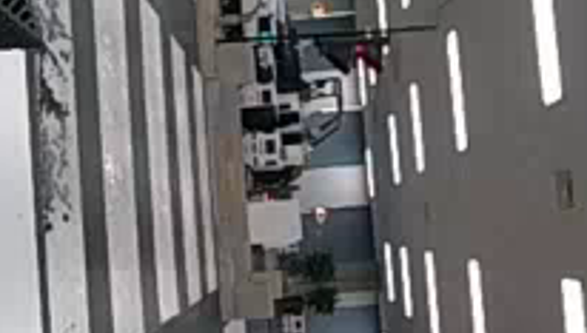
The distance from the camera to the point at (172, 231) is 15 ft.
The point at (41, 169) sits 8 ft from the camera.
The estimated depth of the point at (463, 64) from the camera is 21 ft.
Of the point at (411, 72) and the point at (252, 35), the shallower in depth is the point at (252, 35).
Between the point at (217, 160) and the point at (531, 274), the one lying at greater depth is the point at (217, 160).
